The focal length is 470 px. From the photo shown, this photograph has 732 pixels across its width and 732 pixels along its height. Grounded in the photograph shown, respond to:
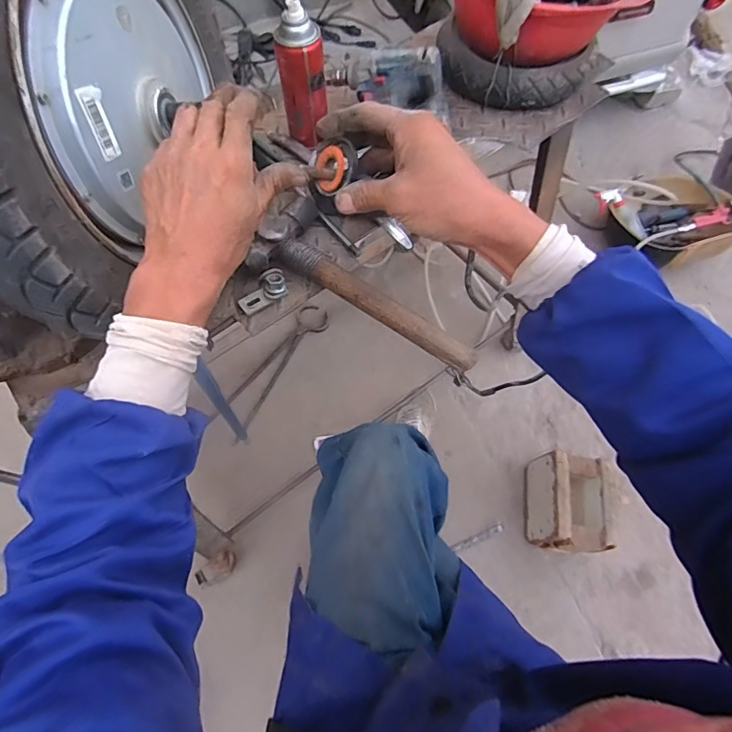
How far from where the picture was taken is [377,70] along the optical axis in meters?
0.636

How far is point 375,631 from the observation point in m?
0.527

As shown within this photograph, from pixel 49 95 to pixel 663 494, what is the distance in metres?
0.533

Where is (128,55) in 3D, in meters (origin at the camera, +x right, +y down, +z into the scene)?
(-0.194, -0.254, 0.382)

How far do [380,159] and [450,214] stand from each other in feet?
0.323

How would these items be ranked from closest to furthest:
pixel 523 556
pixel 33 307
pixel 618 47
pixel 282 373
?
pixel 33 307 < pixel 523 556 < pixel 282 373 < pixel 618 47

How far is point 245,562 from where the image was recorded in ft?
3.621

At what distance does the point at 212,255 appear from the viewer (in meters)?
0.351

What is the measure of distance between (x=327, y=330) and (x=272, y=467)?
43.4cm

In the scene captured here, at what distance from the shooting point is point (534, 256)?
1.084 ft

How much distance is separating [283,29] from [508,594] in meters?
1.260

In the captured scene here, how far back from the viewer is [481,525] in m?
1.280

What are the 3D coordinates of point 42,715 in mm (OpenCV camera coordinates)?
(-158, 171, 229)

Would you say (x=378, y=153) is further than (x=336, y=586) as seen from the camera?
No

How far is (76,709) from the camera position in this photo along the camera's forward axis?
0.230 m

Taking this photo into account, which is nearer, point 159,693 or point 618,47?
point 159,693

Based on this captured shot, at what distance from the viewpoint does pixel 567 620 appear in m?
1.176

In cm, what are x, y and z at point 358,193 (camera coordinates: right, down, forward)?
(-0.6, -13.8, 37.5)

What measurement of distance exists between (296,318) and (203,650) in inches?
34.84

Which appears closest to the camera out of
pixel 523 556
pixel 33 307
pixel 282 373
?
pixel 33 307

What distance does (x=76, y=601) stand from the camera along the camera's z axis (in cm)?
26.8

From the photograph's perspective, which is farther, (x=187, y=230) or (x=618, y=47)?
(x=618, y=47)

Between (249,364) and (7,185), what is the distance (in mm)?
1041
